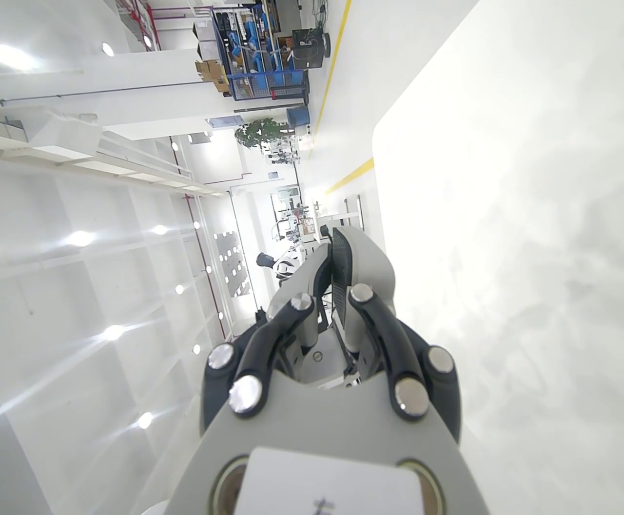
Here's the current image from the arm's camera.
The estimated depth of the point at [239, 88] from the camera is 4.43 m.
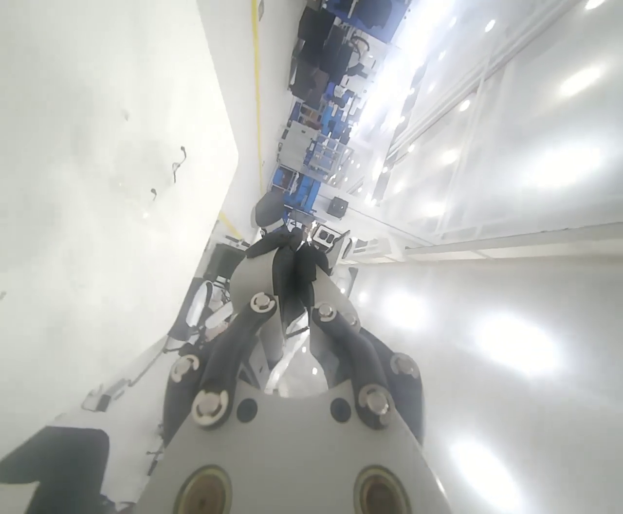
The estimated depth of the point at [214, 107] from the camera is 0.42 m.
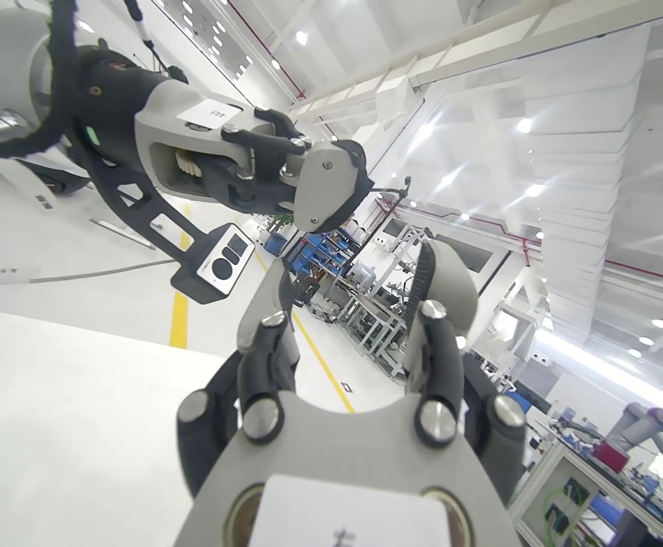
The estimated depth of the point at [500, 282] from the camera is 11.31 m.
